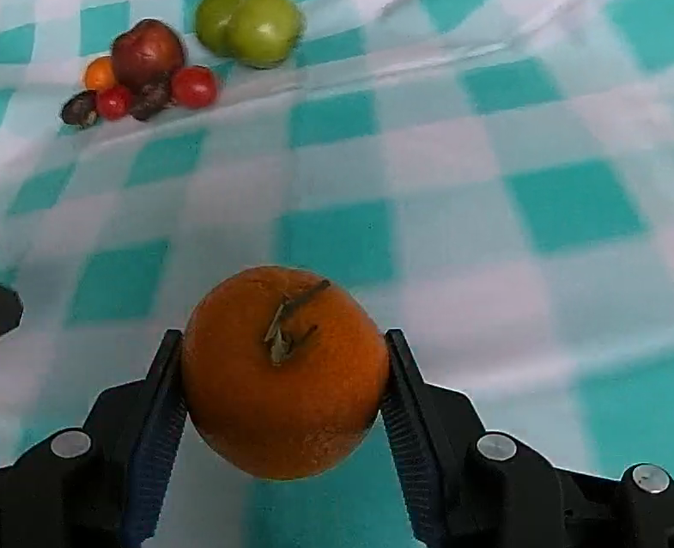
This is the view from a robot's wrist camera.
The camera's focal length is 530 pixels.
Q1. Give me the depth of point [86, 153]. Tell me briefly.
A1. Maybe 0.373 m.

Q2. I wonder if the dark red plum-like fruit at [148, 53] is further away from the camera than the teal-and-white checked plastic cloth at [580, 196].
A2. Yes

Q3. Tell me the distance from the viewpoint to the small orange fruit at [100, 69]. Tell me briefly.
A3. Somewhere near 0.409 m.

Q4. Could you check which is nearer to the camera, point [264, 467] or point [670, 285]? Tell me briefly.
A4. Looks like point [264, 467].

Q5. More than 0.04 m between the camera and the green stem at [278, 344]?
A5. Yes

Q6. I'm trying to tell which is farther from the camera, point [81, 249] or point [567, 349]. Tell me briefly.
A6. Point [81, 249].

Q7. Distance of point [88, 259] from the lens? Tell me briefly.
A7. Close to 0.278 m.

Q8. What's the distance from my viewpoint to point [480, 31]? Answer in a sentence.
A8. Its depth is about 0.337 m.

